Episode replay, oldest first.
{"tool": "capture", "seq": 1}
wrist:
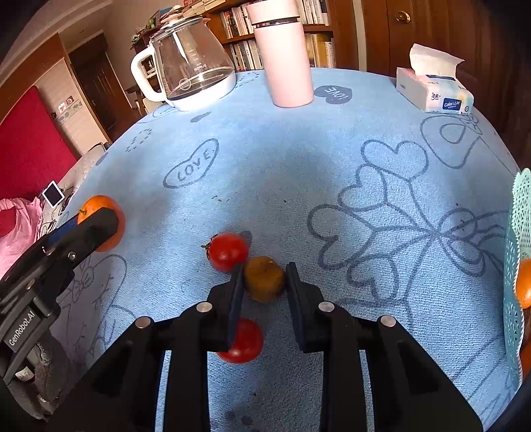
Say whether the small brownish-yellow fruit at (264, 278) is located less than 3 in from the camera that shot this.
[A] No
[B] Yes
[A]
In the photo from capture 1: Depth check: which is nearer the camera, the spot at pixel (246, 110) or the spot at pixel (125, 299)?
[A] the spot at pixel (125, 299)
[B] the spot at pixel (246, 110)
[A]
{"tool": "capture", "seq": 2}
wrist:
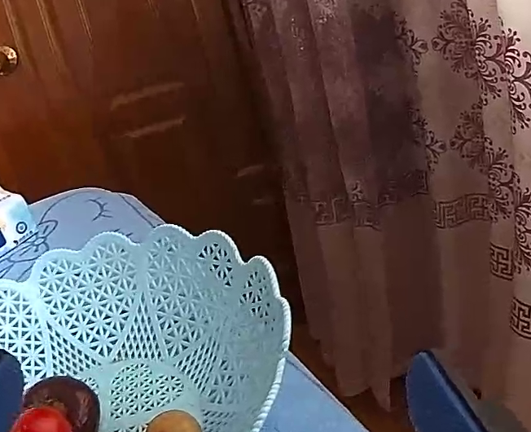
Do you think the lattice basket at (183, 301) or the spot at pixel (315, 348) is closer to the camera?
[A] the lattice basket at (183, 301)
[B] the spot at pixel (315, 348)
[A]
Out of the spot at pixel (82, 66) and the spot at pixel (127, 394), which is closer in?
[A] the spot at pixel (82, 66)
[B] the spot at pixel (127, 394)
[B]
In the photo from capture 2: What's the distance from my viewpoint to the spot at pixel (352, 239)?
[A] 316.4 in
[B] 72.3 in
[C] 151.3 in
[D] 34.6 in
[D]
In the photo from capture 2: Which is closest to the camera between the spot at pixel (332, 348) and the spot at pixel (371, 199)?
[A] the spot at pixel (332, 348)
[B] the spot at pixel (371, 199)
[B]
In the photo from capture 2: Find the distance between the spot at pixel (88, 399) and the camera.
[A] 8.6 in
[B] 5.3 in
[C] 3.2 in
[A]
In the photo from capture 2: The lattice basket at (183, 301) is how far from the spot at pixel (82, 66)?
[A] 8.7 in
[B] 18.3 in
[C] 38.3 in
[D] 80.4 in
[C]
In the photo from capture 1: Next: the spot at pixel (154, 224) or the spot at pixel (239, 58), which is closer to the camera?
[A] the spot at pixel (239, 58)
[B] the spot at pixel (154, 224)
[B]
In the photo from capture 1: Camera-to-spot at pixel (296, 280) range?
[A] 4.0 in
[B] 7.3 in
[A]
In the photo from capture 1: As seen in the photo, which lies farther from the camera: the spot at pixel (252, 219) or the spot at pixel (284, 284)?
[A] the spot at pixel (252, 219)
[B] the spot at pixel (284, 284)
[A]
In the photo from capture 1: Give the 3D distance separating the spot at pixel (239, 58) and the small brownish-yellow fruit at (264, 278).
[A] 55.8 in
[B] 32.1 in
[A]
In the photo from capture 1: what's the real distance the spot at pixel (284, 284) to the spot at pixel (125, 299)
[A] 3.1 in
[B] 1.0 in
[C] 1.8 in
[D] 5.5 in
[D]
